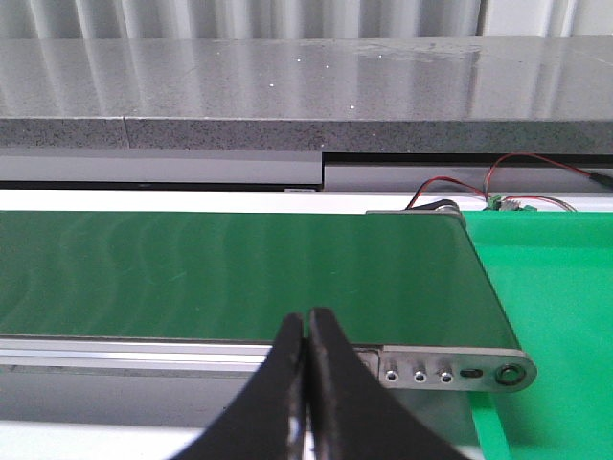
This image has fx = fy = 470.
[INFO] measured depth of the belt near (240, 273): 318 millimetres
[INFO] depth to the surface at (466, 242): 347 millimetres
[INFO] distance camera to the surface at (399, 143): 533 millimetres
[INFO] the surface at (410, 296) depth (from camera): 294 millimetres
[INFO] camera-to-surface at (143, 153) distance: 583 millimetres
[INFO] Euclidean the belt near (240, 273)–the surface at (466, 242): 166 millimetres
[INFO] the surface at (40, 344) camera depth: 268 millimetres
